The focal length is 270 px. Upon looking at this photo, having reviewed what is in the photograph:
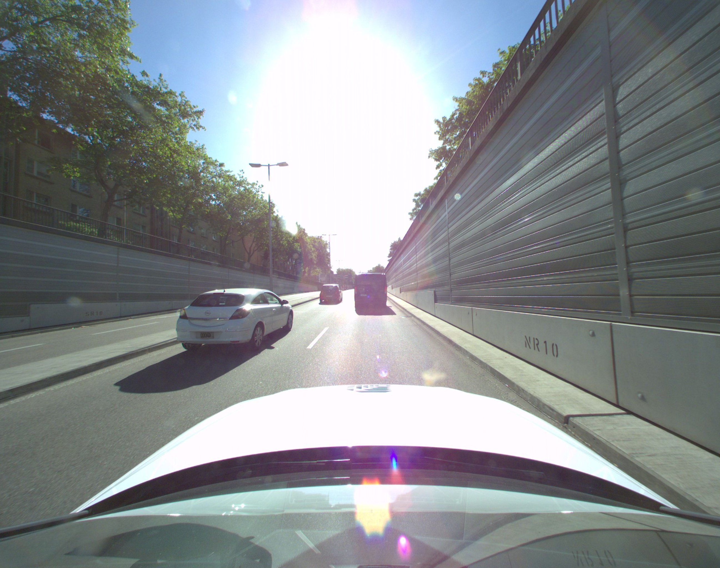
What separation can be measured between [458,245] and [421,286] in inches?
233

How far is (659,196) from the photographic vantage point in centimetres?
247

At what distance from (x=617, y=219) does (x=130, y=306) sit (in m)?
21.1

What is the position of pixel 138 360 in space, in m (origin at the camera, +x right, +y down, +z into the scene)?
(-4.62, 1.57, 5.48)

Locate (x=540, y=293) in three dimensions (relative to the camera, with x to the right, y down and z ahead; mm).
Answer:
(2755, 170, 4238)

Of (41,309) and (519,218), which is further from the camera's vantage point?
(41,309)

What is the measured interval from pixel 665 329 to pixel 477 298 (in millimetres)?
4259

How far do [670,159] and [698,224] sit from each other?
63cm

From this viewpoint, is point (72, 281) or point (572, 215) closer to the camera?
point (572, 215)

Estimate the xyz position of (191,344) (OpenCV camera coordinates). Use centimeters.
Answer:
(-330, 116, 512)

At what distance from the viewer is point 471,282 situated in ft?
23.1

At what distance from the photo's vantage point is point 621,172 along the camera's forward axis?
9.37 feet

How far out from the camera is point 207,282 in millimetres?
23596

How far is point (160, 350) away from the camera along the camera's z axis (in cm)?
626

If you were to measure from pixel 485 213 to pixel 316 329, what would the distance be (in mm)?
6235

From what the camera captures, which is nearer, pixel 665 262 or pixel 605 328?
pixel 665 262

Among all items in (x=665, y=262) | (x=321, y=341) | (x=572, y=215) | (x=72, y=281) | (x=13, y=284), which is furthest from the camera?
(x=72, y=281)

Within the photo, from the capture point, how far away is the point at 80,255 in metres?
13.3

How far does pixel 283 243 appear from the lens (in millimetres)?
49770

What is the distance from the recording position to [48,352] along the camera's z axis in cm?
684

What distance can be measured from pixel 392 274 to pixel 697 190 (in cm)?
2819

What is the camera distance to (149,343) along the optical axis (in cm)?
662

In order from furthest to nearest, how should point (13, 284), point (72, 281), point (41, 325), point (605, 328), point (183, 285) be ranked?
point (183, 285) > point (72, 281) > point (41, 325) > point (13, 284) > point (605, 328)
